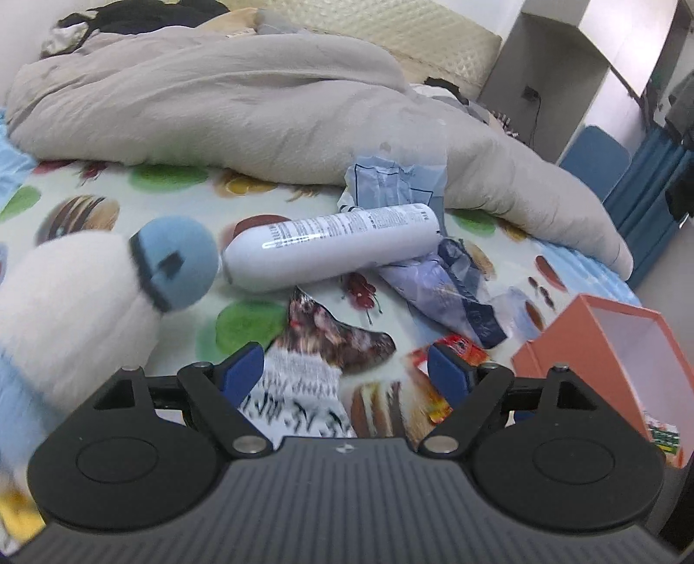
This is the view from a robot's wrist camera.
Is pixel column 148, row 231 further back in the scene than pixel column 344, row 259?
nope
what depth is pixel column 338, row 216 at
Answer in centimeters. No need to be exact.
30 cm
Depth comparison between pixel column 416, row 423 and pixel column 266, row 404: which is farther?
pixel column 416, row 423
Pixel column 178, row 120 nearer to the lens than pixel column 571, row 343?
nope
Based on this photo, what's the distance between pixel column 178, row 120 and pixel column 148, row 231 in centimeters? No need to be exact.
24 cm
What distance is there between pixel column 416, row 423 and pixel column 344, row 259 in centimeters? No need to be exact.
16 cm
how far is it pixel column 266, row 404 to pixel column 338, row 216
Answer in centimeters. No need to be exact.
18 cm
